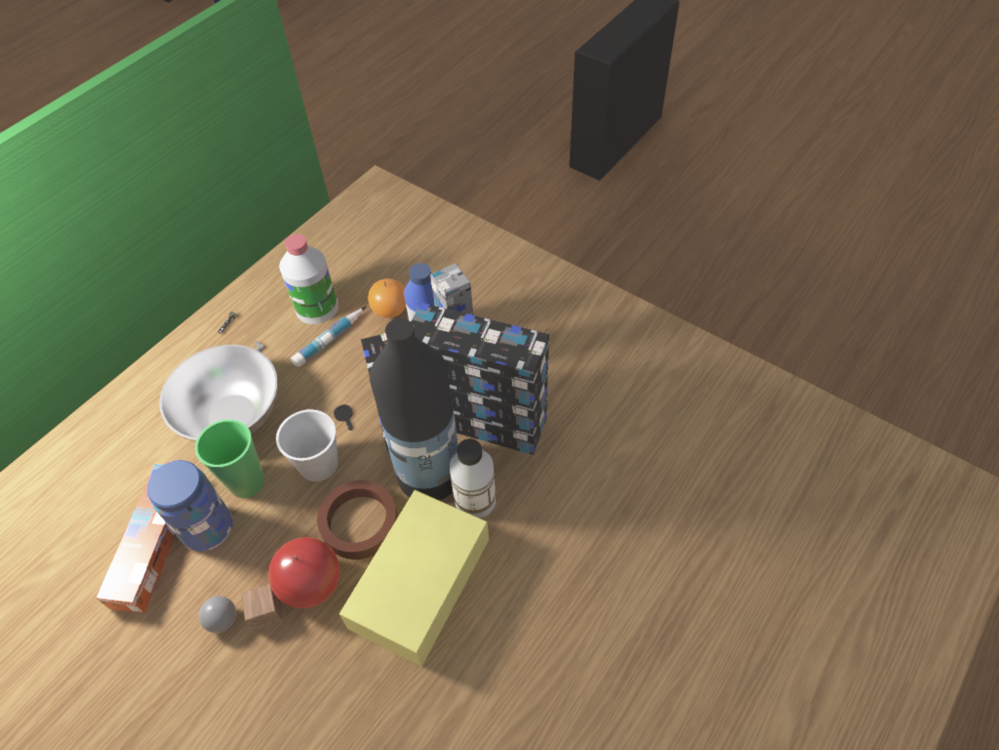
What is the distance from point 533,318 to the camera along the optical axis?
1247mm

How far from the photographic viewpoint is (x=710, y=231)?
7.201ft

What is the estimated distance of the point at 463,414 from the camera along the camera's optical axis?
108.1 centimetres

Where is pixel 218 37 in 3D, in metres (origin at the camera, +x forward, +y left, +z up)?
(1.278, 0.446, 0.534)

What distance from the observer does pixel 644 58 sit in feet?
7.12

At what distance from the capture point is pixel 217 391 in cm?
117.6

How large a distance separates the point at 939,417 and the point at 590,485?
1159 millimetres

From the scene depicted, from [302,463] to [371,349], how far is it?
8.63 inches

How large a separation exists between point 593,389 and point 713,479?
21.1cm

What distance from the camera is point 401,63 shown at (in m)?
2.69

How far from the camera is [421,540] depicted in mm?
979

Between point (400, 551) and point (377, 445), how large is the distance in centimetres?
19.5

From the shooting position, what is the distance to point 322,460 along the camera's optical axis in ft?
3.42

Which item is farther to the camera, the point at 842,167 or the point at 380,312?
the point at 842,167

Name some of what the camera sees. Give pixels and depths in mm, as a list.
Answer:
- bottle (472,479): 975 mm

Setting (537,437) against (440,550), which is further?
(537,437)

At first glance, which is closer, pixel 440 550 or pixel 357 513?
pixel 440 550

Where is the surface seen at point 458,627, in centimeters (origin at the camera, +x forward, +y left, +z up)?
(97.1, 5.0, -30.4)
